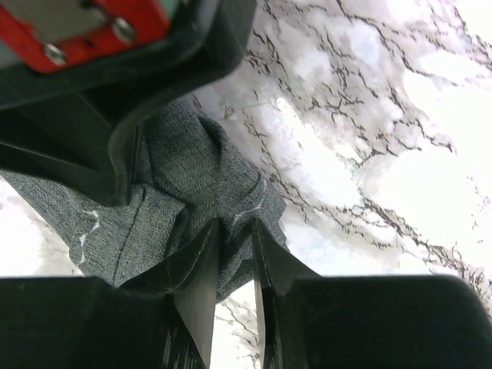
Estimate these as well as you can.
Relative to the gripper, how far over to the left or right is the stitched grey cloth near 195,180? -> For the fingers to line up with the stitched grey cloth near 195,180, the hand should shift 2.0 cm left.
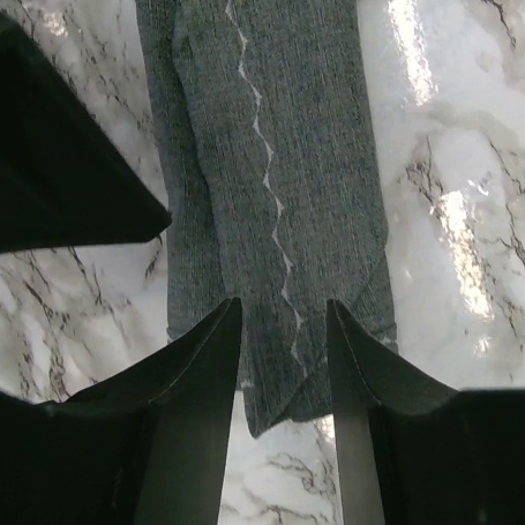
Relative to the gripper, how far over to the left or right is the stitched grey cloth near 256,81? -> For the fingers to line up with the stitched grey cloth near 256,81, the hand should shift 1.2 cm left.
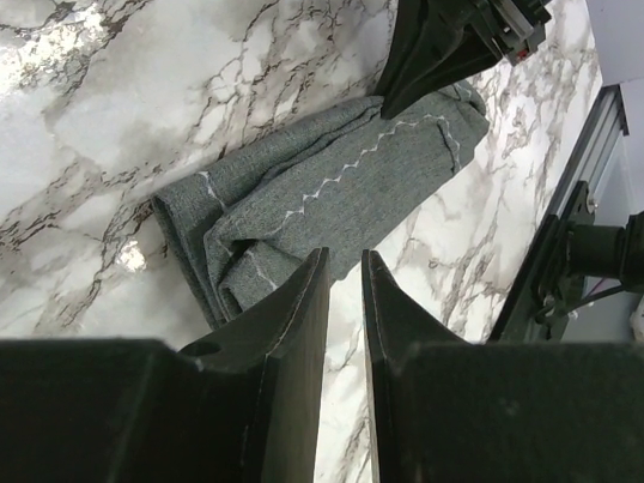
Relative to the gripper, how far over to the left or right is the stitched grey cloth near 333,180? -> For the fingers to line up with the stitched grey cloth near 333,180, the hand should shift 1.1 cm left.
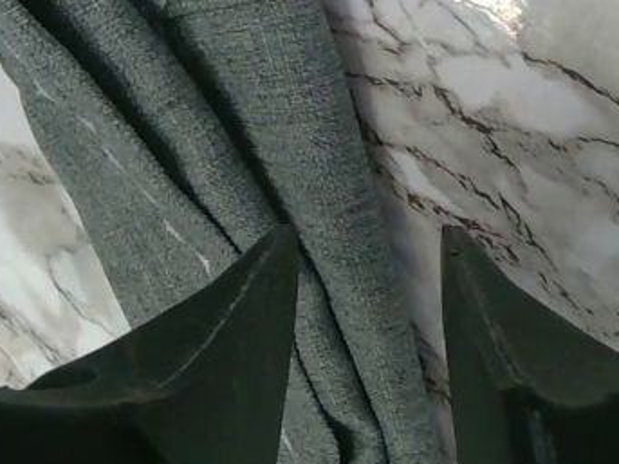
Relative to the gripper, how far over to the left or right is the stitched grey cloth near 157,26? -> For the fingers to line up with the stitched grey cloth near 157,26, the hand should shift 4.9 cm left.
